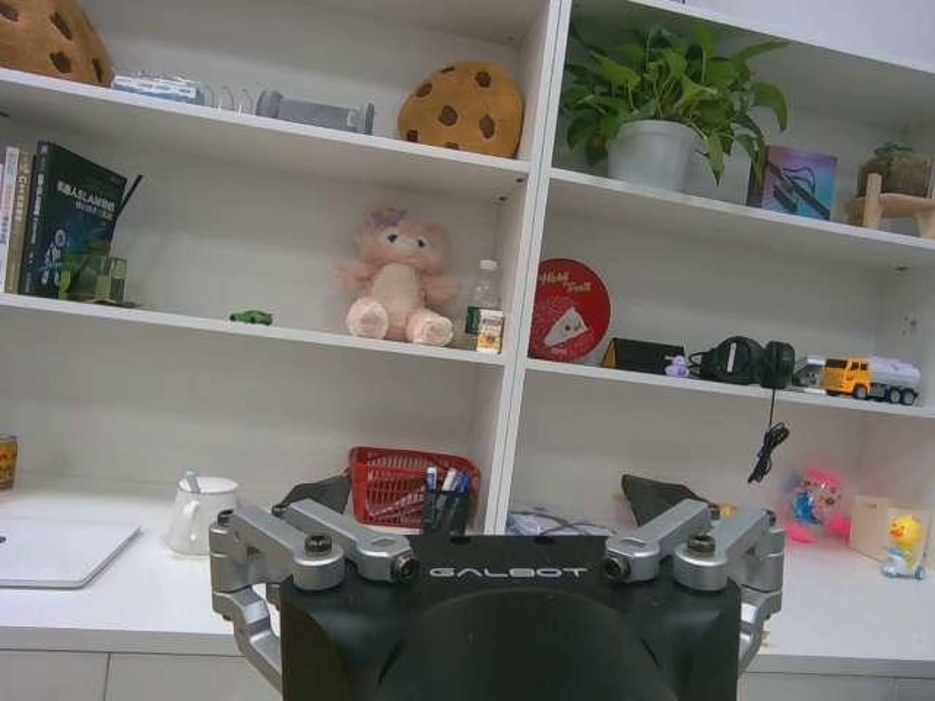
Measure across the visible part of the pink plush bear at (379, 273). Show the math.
Physical size ~ 22.2 cm
Edges: (339, 269), (453, 281)
Size in pixels = sqrt((453 - 339)**2 + (281 - 269)**2) = 115 px
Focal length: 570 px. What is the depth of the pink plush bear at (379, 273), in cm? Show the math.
Depth = focal length * physical size / size in pixels = 570 * 22.2 / 115 = 110.0 cm
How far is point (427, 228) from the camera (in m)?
1.167
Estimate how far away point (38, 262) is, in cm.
94.6
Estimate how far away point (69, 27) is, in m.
0.972
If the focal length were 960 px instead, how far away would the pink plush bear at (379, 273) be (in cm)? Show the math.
Depth = focal length * physical size / size in pixels = 960 * 22.2 / 115 = 185.3 cm
